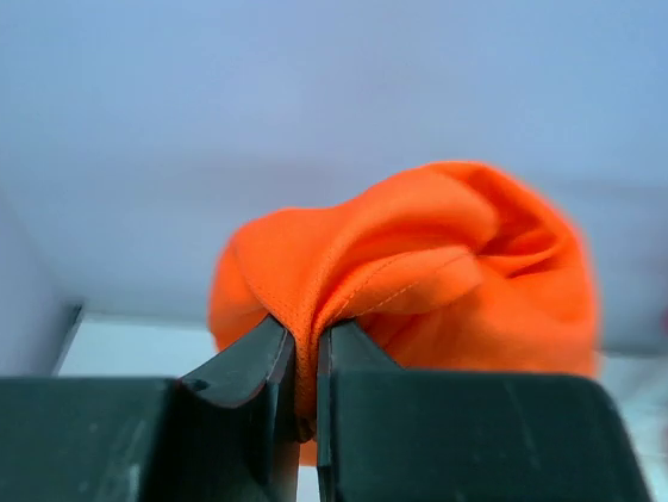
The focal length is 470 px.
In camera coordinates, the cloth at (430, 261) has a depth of 13.6 cm.
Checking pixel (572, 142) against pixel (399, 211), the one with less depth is pixel (399, 211).
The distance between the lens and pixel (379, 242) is 13.6 cm.
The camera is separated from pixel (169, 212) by 55.6 cm.
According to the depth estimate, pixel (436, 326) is 15.0 cm from the camera.
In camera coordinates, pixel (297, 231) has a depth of 13.8 cm.
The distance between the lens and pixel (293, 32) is 39.3 cm.
